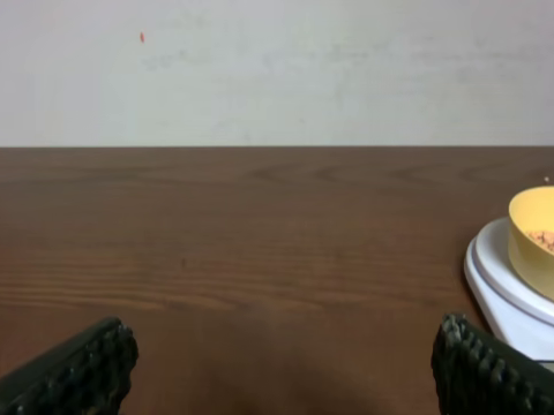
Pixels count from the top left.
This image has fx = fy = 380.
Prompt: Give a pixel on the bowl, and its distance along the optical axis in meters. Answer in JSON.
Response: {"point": [544, 251], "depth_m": 0.251}

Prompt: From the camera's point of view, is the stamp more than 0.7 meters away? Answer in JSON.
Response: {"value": null}

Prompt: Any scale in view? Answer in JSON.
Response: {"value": true}

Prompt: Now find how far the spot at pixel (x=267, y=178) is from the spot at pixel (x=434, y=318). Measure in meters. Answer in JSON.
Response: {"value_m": 0.292}

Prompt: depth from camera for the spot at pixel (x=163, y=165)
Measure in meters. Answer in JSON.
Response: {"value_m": 0.563}

